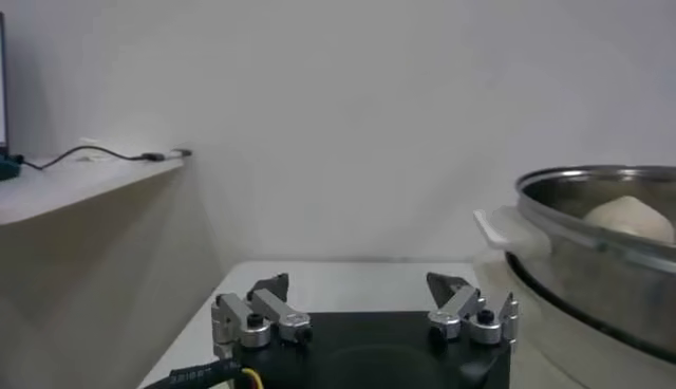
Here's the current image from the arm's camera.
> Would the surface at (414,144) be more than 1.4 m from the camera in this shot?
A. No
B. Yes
A
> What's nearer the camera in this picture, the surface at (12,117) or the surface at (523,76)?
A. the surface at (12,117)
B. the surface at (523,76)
B
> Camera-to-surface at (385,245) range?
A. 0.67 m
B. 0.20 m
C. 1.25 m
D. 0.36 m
A
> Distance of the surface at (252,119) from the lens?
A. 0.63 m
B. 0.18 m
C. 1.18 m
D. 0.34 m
A
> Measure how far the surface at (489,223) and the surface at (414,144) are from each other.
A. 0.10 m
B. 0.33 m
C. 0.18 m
B
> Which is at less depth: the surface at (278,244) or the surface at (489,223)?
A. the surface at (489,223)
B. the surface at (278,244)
A
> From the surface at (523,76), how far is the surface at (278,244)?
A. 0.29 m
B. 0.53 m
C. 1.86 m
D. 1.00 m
B
